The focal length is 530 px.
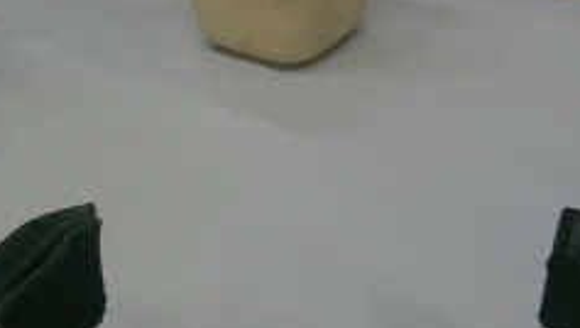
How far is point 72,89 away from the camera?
0.954 feet

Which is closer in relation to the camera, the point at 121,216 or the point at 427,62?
the point at 121,216

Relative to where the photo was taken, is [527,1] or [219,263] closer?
[219,263]

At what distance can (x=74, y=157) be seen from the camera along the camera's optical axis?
241 mm

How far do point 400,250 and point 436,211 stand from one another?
0.087 ft

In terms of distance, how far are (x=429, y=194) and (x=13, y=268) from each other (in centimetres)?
17.4

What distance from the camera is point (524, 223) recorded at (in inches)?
7.89

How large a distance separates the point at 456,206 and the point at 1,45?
0.972 ft

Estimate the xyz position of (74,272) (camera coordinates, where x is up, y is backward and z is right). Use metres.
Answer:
(-0.016, -0.078, -0.033)

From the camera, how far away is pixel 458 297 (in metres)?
0.174

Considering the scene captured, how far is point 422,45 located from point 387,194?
13.7 cm

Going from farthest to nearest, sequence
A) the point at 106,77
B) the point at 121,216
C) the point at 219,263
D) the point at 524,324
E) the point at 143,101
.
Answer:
the point at 106,77
the point at 143,101
the point at 121,216
the point at 219,263
the point at 524,324

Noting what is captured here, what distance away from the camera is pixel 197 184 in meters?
0.223

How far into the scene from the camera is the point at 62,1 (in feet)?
1.290

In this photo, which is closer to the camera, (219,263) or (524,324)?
(524,324)

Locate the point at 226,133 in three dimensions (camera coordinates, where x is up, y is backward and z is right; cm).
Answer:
(1.4, -25.3, -3.0)

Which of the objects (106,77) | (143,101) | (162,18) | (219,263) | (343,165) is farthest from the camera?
(162,18)

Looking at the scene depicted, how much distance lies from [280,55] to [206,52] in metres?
0.053

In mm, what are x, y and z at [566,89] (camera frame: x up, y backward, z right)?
(37, -277, 139)

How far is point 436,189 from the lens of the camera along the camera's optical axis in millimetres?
217

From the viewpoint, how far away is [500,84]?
0.281 meters

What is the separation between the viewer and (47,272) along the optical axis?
0.231 feet

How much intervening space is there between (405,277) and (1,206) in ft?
0.537
